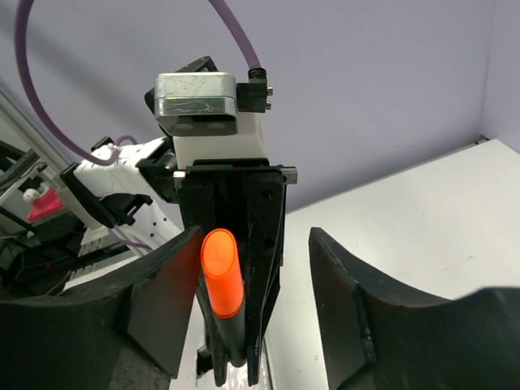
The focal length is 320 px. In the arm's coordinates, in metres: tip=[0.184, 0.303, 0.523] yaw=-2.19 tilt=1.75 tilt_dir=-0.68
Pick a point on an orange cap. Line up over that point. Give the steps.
Orange cap: pixel (219, 252)
Spot straight below the gripper: below the image
Offset right in the image ≈ -0.012 m
Offset up in the image ≈ -0.015 m (measured in the arm's xy plane; from this camera angle, the point appears above the landing spot)
Image right, in the arm's axes = (cos(yaw), sin(yaw)) = (cos(-2.19), sin(-2.19)) = (-0.580, -0.814)
Image up, in the arm's axes = (-sin(yaw), cos(yaw)) = (0.814, -0.580)
Move = offset right × image right + offset up × image up = -0.012 × (-0.580, -0.814) + (-0.015) × (0.814, -0.580) = (-0.005, 0.018) m
Goal = tip + move = (0.184, 0.303) + (-0.005, 0.018) = (0.179, 0.321) m
Length of the move = √((-0.005)² + 0.018²) = 0.019 m
Lined up already (within 0.02 m)? 0.019 < 0.02, so yes
